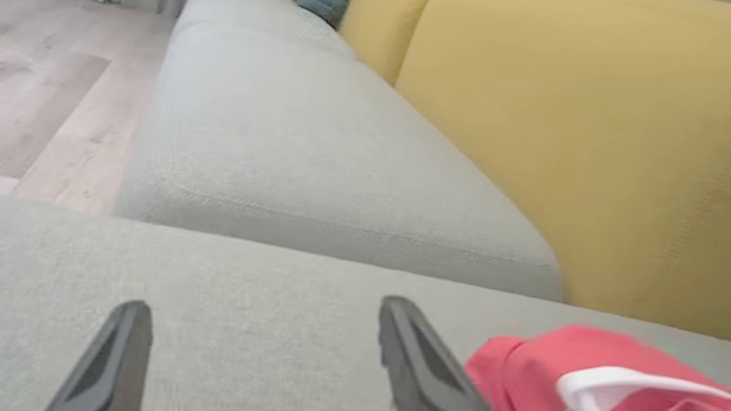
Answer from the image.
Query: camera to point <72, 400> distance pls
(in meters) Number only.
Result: 0.072
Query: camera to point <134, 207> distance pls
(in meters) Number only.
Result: 0.619
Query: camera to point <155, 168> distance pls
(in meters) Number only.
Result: 0.642
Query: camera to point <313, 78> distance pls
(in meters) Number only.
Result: 1.143
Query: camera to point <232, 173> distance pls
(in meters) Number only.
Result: 0.650
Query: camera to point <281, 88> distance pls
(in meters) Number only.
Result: 0.979
